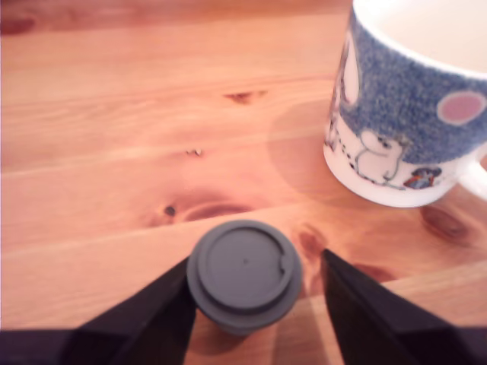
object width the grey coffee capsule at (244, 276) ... 3.4cm.
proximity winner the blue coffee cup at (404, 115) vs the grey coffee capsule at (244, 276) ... The grey coffee capsule.
